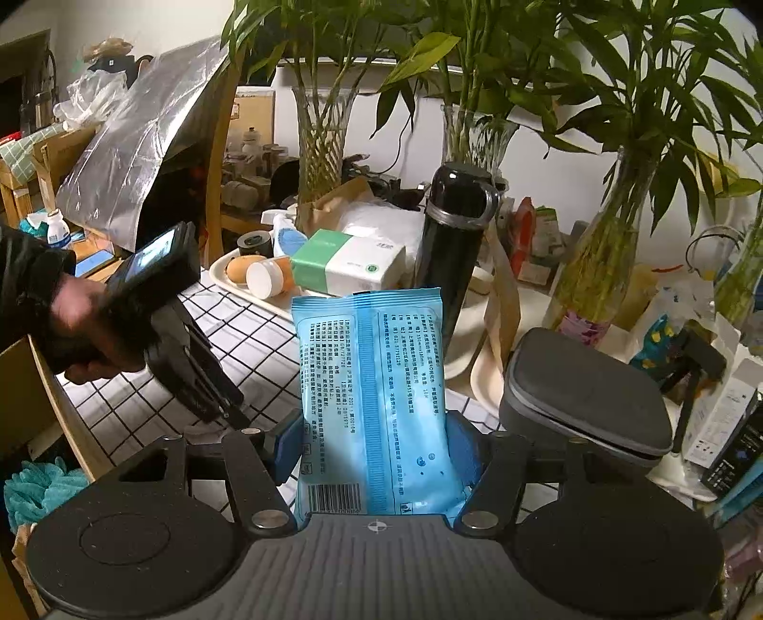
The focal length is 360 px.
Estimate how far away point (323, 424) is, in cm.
12.3
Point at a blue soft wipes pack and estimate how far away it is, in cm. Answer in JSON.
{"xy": [375, 453], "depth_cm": 11.8}
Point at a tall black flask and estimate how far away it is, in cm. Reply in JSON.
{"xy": [462, 205], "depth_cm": 31.2}
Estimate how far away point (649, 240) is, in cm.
71.2
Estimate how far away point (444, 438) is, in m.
0.12
